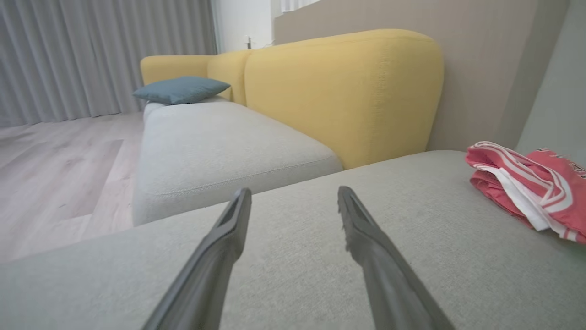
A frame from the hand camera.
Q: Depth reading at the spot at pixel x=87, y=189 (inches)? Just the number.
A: 44.4
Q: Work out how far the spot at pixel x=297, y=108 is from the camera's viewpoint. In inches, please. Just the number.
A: 36.4
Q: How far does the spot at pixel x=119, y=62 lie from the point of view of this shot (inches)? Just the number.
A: 107.2
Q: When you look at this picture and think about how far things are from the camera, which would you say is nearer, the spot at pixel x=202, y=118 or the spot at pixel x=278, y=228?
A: spot at pixel x=278, y=228
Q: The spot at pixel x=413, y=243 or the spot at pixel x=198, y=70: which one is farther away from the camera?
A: spot at pixel x=198, y=70
